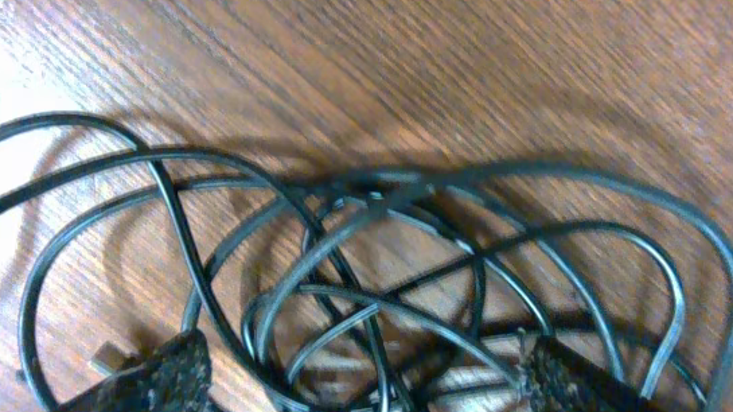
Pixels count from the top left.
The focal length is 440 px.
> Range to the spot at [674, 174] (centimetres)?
Its depth is about 11.7cm.
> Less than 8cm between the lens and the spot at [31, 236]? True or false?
False
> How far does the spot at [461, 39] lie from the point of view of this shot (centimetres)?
Roughly 11.1cm.
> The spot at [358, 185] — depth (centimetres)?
I'd say 11.8cm.
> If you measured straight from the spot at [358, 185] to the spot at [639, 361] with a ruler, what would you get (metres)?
Best guess: 0.099m.
